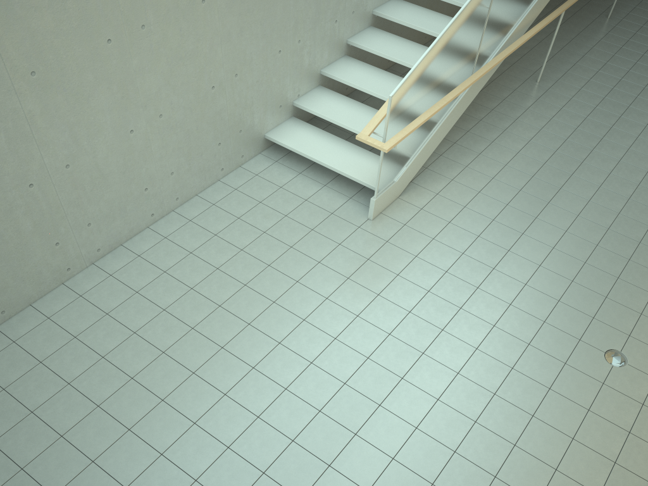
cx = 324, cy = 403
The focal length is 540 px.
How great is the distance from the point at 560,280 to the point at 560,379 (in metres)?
1.17

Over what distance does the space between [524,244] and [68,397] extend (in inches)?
168

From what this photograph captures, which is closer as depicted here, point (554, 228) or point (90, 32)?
point (90, 32)

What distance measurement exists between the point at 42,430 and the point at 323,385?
2030 mm

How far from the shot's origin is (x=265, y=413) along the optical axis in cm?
395

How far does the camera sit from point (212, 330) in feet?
14.3

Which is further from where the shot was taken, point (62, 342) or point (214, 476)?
point (62, 342)

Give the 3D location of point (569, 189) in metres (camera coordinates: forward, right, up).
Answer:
(5.73, 2.61, 2.28)

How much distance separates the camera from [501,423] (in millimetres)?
4014

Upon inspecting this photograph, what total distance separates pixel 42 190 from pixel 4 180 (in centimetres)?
30

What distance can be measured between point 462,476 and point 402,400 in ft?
2.40

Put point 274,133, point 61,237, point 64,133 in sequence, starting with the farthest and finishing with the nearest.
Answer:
point 274,133 > point 61,237 > point 64,133

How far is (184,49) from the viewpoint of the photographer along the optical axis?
4.34 meters

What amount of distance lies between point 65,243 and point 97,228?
12.4 inches

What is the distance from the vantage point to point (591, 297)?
4.82 metres

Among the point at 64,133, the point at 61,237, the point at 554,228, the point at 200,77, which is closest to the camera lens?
the point at 64,133

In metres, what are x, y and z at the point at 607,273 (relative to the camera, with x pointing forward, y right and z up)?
(5.01, 2.65, 1.21)

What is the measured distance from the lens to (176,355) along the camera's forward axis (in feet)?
13.8

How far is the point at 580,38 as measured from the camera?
7.85 meters

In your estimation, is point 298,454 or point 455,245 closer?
point 298,454

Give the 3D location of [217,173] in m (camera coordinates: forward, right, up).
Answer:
(5.43, -1.08, 2.32)

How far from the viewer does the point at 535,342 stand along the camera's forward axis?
14.7ft

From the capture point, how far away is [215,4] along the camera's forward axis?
436 cm
